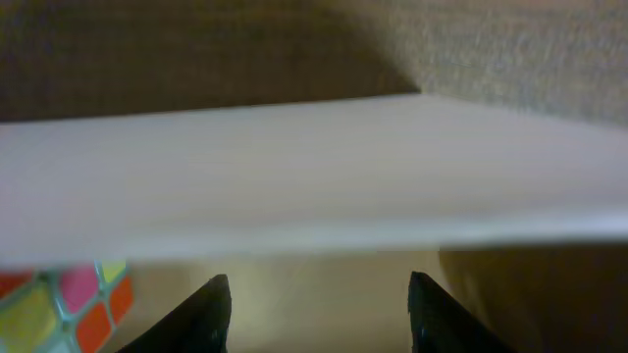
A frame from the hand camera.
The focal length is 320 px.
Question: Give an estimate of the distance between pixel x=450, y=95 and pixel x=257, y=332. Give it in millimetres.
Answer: 135 mm or so.

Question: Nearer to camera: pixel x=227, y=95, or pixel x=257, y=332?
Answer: Looks like pixel x=227, y=95.

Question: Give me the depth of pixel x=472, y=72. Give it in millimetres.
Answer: That's 117 mm.

